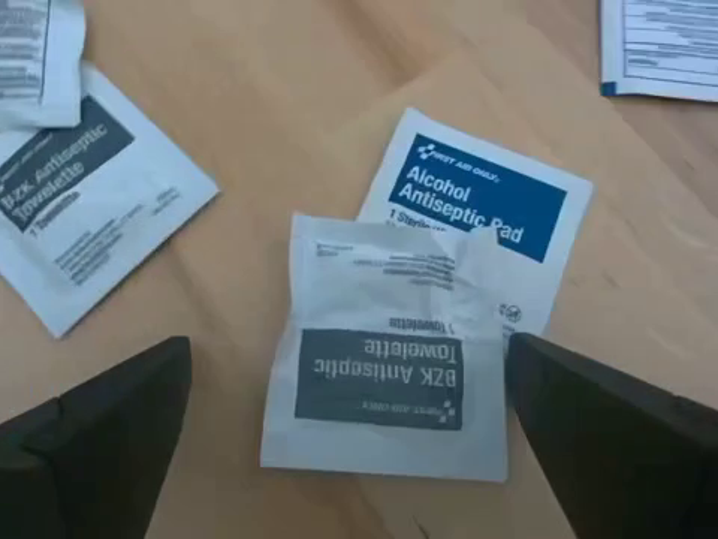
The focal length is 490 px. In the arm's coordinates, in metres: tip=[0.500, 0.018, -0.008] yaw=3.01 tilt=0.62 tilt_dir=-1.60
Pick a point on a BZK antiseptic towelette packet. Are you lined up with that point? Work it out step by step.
BZK antiseptic towelette packet: pixel (382, 355)
Where the gripper would land, going straight down: (354, 354)
Offset right in the picture ≈ 0.007 m
Offset up in the picture ≈ 0.000 m
Picture right, in the arm's axes = (cos(yaw), sin(yaw)) = (cos(3.01), sin(3.01)) = (-0.991, 0.131)
Picture up, in the arm's axes = (-sin(yaw), cos(yaw)) = (-0.131, -0.991)
Move = offset right × picture right + offset up × picture up = 0.007 × (-0.991, 0.131) + 0.000 × (-0.131, -0.991) = (-0.007, 0.001) m
Goal = tip + move = (0.500, 0.018) + (-0.007, 0.001) = (0.493, 0.019) m
Length of the move = √((-0.007)² + 0.001²) = 0.007 m
Lined up (within 0.02 m)? 0.007 < 0.02, so yes
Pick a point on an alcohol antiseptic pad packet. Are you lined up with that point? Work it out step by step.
Alcohol antiseptic pad packet: pixel (491, 186)
Where the gripper would land, going straight down: (354, 354)
Offset right in the picture ≈ 0.035 m
Offset up in the picture ≈ 0.041 m
Picture right, in the arm's axes = (cos(yaw), sin(yaw)) = (cos(3.01), sin(3.01)) = (-0.991, 0.131)
Picture up, in the arm's axes = (-sin(yaw), cos(yaw)) = (-0.131, -0.991)
Move = offset right × picture right + offset up × picture up = 0.035 × (-0.991, 0.131) + 0.041 × (-0.131, -0.991) = (-0.040, -0.036) m
Goal = tip + move = (0.500, 0.018) + (-0.040, -0.036) = (0.460, -0.018) m
Length of the move = √((-0.040)² + (-0.036)²) = 0.054 m
Lined up (within 0.02 m)? 0.054 ≥ 0.02, so no
